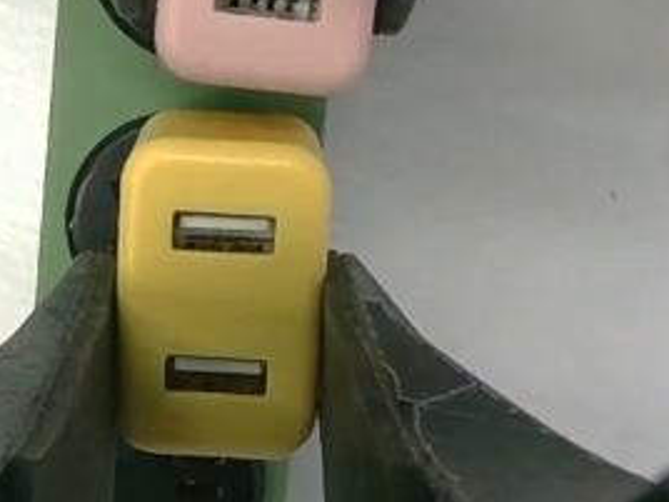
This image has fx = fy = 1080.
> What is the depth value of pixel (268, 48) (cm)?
About 12.5cm from the camera.
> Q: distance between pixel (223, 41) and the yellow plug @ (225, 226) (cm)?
Estimated: 2.2cm.
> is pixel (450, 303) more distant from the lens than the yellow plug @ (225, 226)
yes
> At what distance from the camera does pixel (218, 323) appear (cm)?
13.1cm.
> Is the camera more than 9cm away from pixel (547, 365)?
yes
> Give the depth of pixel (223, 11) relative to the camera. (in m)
Estimated at 0.123m.
